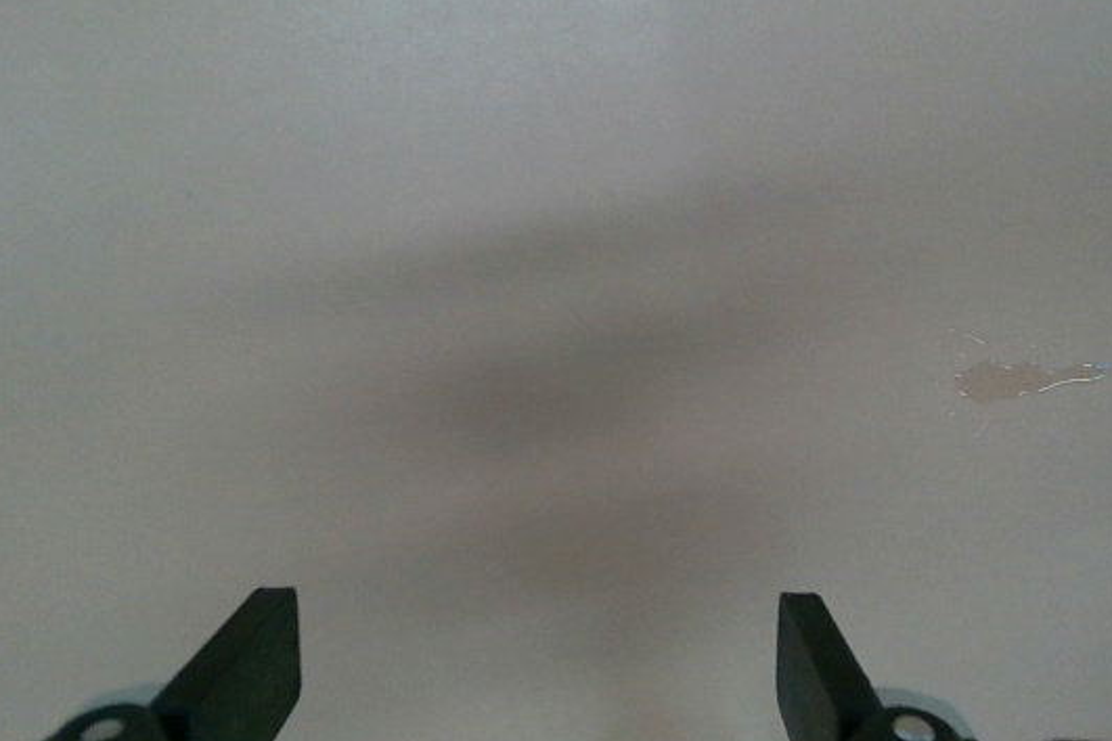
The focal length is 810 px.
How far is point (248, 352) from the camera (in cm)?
53.6
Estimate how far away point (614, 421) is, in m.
0.57
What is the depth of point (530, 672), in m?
0.62
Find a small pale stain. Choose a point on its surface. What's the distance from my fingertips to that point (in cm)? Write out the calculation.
Where the fingertips would meet: at (541, 611), depth ~ 16.4 cm
Small pale stain: at (1027, 382), depth ~ 58.1 cm
Ahead = object depth - fingertip depth = 58.1 - 16.4 = 41.7 cm
Right of the fingertips ~ 32.3 cm
Down from the fingertips ~ -0.6 cm
Straight-line distance = sqrt(ahead**2 + right**2 + down**2) = sqrt(41.7**2 + 32.3**2 + (-0.6)**2) = 52.7 cm
